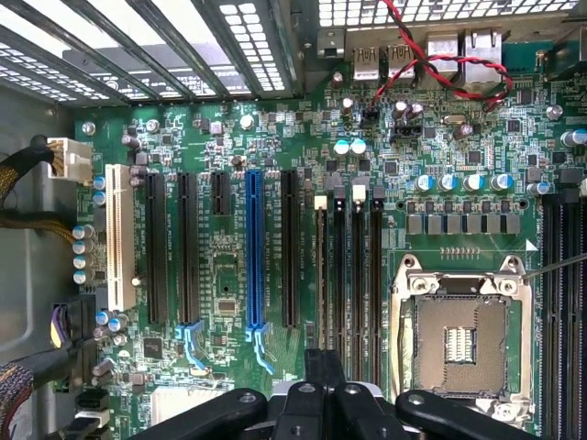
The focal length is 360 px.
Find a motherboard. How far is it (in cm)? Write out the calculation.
Position in the image: (268, 229)
Edge pixels: (78, 244), (552, 238)
Size in pixels = sqrt((552 - 78)^2 + (244 - 238)^2) = 474 px
Real size ≈ 27.4 cm
Depth = focal length * real size / size in pixels = 360 * 27.4 / 474 = 20.8 cm
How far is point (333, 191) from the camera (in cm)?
20.4
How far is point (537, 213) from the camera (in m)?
0.20
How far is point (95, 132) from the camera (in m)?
0.22
